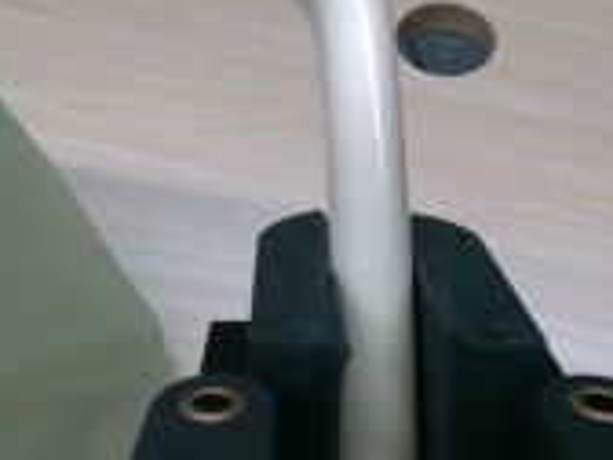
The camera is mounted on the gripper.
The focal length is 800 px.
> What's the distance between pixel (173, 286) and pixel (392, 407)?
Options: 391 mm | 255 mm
255 mm
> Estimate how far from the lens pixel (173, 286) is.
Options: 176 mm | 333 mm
333 mm
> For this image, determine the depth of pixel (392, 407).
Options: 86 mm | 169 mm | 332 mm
86 mm
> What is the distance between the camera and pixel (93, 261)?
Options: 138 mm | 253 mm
253 mm
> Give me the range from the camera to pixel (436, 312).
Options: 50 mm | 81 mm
81 mm
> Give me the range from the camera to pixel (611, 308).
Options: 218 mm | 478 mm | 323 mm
323 mm
